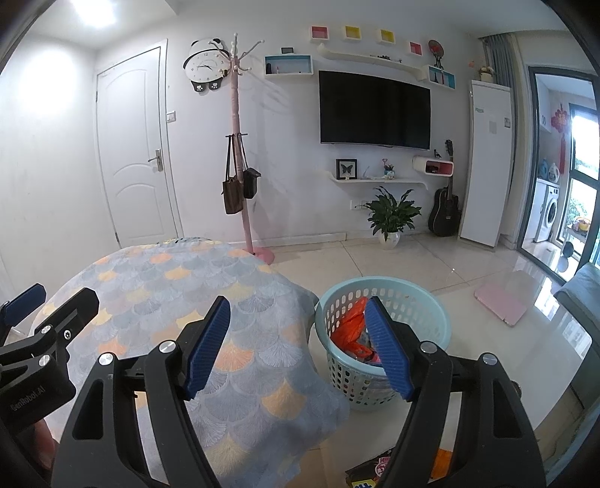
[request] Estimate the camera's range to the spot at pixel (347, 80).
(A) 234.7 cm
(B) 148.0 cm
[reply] B
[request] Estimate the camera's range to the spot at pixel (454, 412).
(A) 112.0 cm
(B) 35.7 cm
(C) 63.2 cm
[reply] B
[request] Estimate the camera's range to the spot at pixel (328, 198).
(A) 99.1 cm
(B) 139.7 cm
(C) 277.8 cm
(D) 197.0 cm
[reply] D
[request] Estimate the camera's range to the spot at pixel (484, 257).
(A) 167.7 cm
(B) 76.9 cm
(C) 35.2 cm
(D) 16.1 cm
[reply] A
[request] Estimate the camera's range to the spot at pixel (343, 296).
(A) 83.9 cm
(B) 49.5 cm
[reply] B
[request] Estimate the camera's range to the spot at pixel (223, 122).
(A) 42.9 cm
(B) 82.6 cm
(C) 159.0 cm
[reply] C
